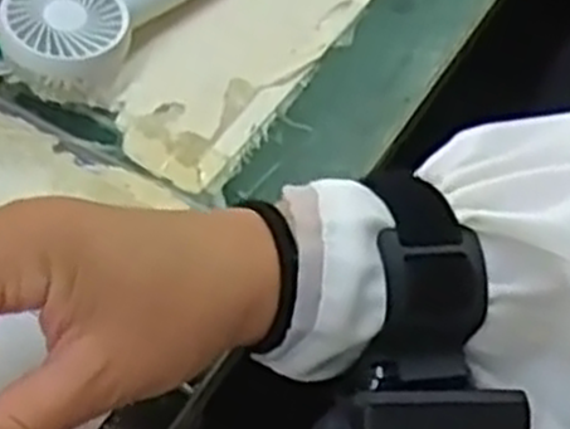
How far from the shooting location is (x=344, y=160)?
446mm

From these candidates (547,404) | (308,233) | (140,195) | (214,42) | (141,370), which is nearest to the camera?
(141,370)

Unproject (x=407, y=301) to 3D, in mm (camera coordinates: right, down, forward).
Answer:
(38, 27, 315)

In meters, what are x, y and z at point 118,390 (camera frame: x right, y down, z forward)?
(-0.047, 0.050, 0.277)

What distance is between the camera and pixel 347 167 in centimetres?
44.5

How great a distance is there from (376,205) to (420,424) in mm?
71

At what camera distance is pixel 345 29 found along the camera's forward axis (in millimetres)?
493

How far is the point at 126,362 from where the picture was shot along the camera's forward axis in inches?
10.95

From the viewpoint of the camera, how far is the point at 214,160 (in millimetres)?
433

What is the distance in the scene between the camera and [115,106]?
446mm

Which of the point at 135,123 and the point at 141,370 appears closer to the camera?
the point at 141,370

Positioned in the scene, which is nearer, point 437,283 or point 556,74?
point 437,283

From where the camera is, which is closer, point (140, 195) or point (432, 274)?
point (432, 274)

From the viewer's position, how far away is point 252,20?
0.490 meters

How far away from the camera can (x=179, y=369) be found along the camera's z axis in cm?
28.6

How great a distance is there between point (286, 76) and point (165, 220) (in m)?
0.185

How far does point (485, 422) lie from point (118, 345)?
0.129 m

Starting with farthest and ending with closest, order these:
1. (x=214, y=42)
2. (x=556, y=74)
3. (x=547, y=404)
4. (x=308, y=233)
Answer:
(x=556, y=74)
(x=214, y=42)
(x=547, y=404)
(x=308, y=233)

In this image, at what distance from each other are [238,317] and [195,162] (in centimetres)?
14.9

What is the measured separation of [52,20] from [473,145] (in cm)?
19.7

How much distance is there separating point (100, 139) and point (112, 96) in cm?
2.7

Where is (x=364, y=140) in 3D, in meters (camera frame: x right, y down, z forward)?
(0.036, -0.034, 0.456)

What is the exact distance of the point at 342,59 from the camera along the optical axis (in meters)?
0.483
